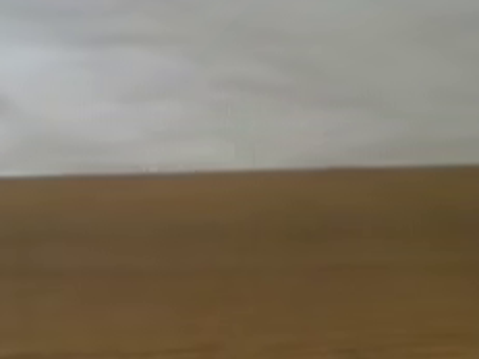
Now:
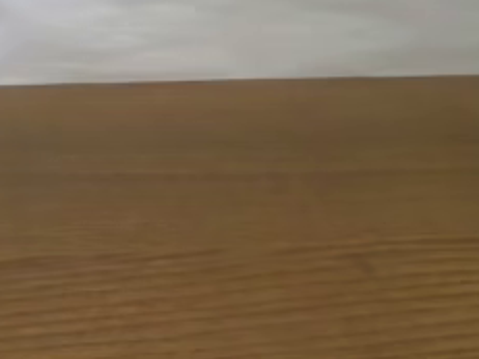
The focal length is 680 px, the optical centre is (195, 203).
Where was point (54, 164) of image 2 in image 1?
[58, 257]
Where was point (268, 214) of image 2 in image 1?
[265, 308]
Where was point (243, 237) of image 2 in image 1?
[241, 331]
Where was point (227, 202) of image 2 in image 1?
[224, 295]
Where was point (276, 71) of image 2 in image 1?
[272, 163]
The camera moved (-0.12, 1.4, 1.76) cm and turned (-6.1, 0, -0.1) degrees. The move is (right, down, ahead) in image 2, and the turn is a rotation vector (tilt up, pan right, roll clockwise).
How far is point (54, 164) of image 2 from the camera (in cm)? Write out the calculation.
In image 1: (58, 257)
Lens distortion: small
Corrected for the turn = (58, 257) rotated by (6.1, 0, 0.1) degrees = (58, 184)
Disparity in y = 184 − 164 = 20 px
Pixels from centre = 184 − 203 = -19 px
Depth = (focal length × move down − pixels from centre × move ahead) / disparity = (680 × 1.4 − (-19) × 1.76) / 20 = (952 − (-33.44)) / 20 = 985.44 / 20 = 49.3 cm
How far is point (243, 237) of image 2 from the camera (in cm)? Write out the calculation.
In image 1: (241, 331)
Lens distortion: small
Corrected for the turn = (241, 331) rotated by (6.1, 0, 0.1) degrees = (240, 257)
Disparity in y = 257 − 237 = 20 px
Pixels from centre = 257 − 203 = 54 px
Depth = (focal length × move down − pixels from centre × move ahead) / disparity = (680 × 1.4 − 54 × 1.76) / 20 = (952 − 95.04) / 20 = 856.96 / 20 = 42.8 cm
